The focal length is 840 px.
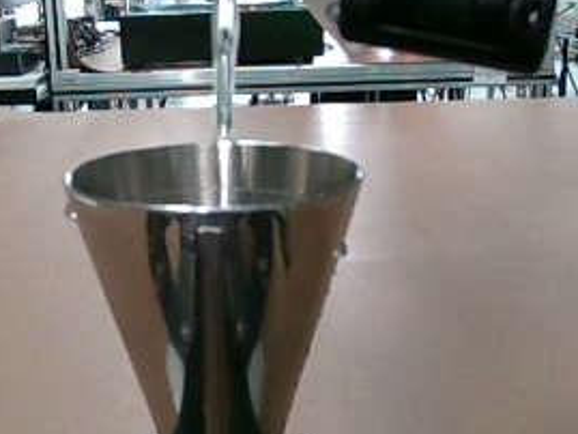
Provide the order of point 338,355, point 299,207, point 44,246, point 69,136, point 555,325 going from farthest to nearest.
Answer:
point 69,136, point 44,246, point 555,325, point 338,355, point 299,207

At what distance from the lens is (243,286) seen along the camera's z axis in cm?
11.8

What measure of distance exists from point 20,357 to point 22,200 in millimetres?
365

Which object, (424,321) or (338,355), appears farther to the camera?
(424,321)

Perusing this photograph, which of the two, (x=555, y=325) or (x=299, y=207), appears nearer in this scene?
(x=299, y=207)

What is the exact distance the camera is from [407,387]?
1.449 ft

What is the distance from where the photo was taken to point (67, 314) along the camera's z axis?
545mm

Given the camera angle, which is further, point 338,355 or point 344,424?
point 338,355

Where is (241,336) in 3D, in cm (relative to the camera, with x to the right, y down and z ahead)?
(-0.7, 1.7, 12.1)

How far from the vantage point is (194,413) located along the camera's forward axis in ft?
0.42

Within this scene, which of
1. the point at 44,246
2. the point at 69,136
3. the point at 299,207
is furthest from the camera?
the point at 69,136

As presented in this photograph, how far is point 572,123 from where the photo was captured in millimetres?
1160

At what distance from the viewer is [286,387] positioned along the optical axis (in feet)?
0.44

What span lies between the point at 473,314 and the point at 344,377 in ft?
0.40

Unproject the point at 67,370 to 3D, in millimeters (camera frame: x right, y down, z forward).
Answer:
(-124, 86, 466)

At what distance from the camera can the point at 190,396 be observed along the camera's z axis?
12.7cm

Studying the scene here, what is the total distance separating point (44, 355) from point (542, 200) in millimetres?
495

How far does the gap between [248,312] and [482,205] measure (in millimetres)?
687

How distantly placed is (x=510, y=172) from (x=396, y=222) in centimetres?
22.9

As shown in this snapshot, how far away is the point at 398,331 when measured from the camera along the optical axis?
0.51m

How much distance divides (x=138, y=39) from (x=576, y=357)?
1.62 m

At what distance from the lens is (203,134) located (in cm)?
114.4

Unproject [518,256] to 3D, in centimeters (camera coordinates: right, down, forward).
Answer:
(17.5, 3.0, 63.9)
